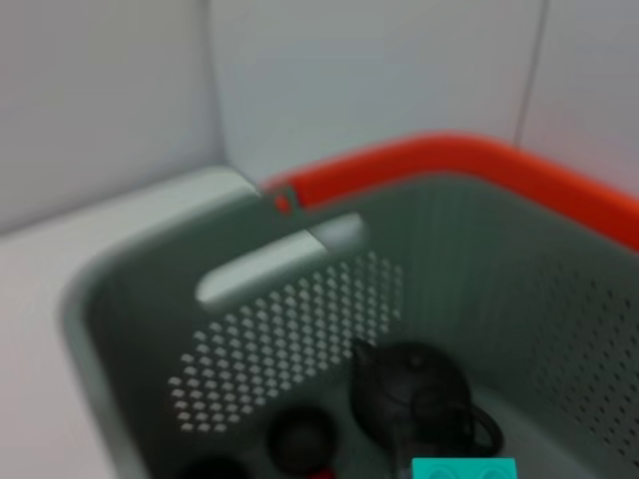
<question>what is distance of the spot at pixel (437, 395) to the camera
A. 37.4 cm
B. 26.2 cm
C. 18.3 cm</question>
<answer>A.</answer>
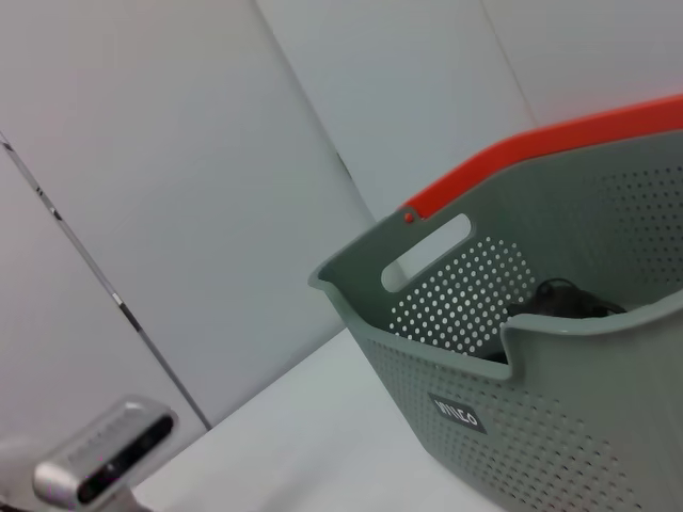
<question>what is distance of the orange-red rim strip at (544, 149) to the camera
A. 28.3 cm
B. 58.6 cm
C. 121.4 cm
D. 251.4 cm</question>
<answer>B.</answer>
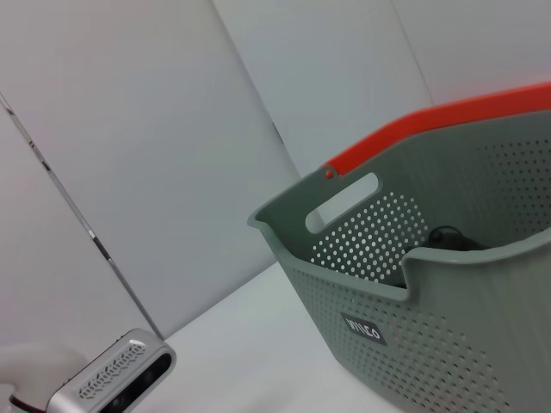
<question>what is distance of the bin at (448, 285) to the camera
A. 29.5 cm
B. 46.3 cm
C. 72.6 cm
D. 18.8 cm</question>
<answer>A.</answer>
